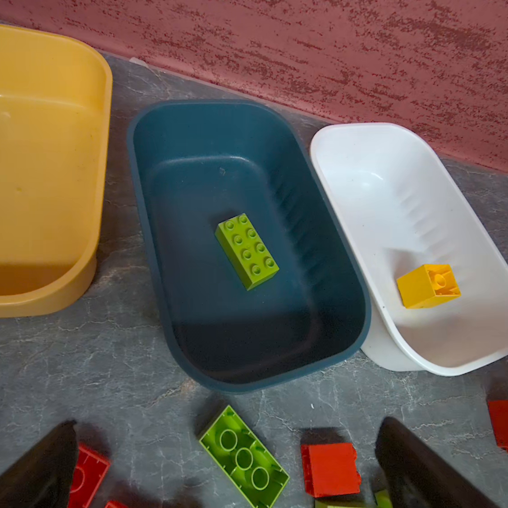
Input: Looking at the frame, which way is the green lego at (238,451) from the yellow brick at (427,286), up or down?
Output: Down.
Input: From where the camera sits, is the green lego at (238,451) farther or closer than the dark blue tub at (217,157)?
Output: Closer.
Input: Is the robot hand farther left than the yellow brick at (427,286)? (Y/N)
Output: Y.
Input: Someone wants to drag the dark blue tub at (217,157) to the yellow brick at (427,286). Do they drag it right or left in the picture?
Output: Right.
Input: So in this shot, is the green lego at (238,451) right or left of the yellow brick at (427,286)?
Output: Left.
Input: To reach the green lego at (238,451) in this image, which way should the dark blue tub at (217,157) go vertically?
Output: Down.
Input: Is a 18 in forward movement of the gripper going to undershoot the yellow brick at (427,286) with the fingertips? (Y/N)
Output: N.
